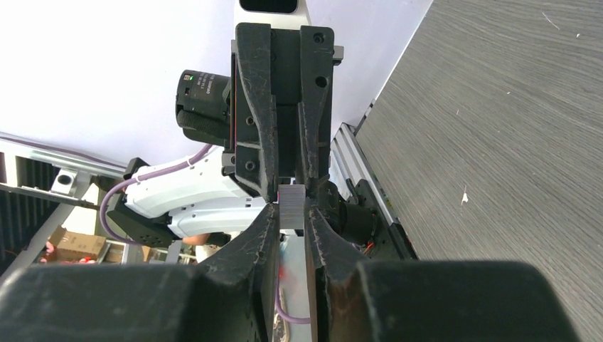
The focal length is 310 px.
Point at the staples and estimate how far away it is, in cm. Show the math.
Location: (291, 199)
Opposite edges: (290, 228), (292, 184)
Span in pixels = sqrt((292 - 290)**2 + (228 - 184)**2) = 44 px
Physical span ~ 2.0 cm
Distance from the camera = focal length * physical span / span in pixels = 310 * 2.0 / 44 = 14.1 cm
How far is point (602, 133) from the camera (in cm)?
25.2
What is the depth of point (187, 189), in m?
0.396
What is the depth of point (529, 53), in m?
0.333
